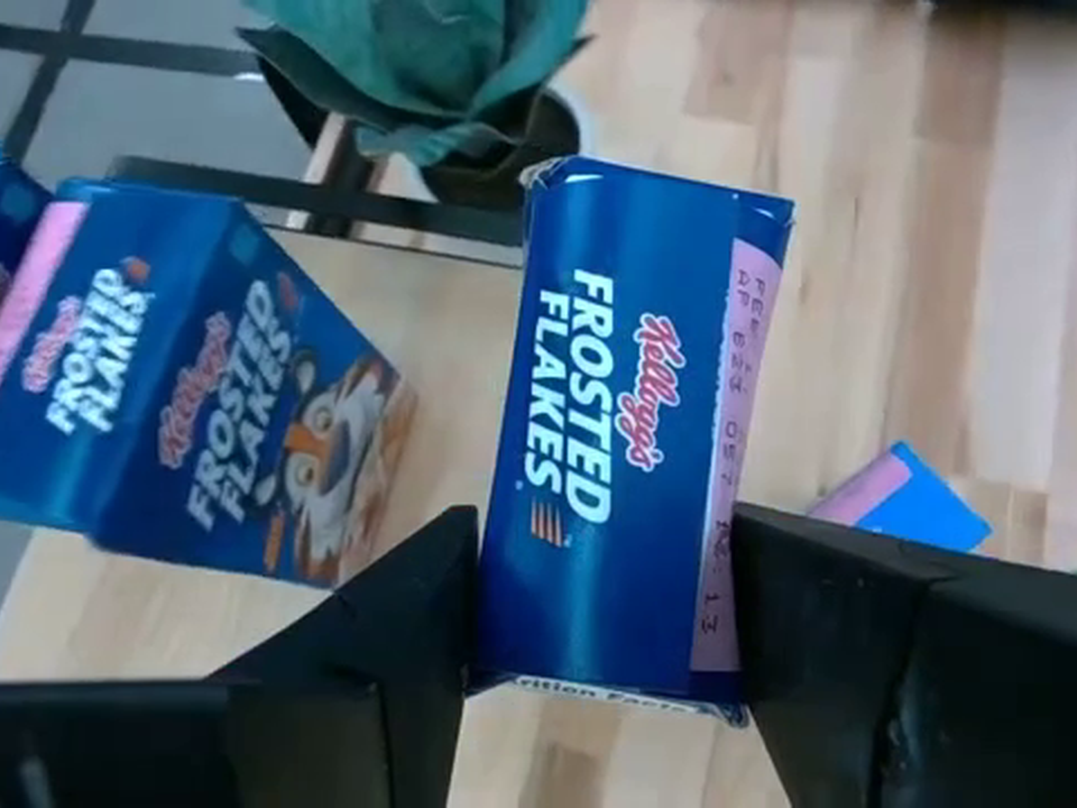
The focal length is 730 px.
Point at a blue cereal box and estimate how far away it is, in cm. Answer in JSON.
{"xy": [178, 427], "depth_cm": 14.1}
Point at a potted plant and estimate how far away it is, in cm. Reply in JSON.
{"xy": [431, 68], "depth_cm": 30.6}
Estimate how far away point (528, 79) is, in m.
0.28
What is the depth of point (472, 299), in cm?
26.8
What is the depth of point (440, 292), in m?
0.27
